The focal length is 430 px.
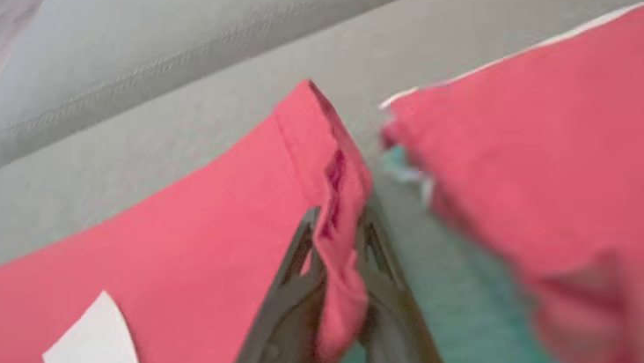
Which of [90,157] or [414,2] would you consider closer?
[90,157]

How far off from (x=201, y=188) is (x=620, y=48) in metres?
0.157

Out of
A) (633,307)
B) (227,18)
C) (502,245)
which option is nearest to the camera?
(633,307)

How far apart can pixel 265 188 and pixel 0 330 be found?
109 millimetres

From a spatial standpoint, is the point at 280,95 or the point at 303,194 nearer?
the point at 303,194

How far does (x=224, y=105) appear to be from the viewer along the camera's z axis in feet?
0.839

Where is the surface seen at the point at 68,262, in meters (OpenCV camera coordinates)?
(-0.099, 0.031, 0.171)

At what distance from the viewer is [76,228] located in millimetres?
205

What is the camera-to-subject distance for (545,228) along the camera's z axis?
9.3 centimetres

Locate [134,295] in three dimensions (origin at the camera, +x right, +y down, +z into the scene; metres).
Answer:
(-0.063, 0.039, 0.148)

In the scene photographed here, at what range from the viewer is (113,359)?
0.131 metres

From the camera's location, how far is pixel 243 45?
16.61 inches

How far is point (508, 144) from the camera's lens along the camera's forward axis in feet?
0.403

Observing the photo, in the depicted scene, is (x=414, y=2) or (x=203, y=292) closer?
(x=203, y=292)

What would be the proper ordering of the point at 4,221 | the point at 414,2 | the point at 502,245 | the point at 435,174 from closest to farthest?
the point at 502,245, the point at 435,174, the point at 4,221, the point at 414,2

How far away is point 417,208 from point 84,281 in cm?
12.5

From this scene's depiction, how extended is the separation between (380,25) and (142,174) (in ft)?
0.557

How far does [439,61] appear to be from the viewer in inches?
8.76

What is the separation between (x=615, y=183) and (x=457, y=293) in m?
0.056

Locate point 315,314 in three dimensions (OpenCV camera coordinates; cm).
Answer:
(-0.1, 2.4, 7.9)

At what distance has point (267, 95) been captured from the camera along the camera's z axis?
0.250 m

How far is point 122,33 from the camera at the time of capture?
45.2 centimetres

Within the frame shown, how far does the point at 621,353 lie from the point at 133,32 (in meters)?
0.483
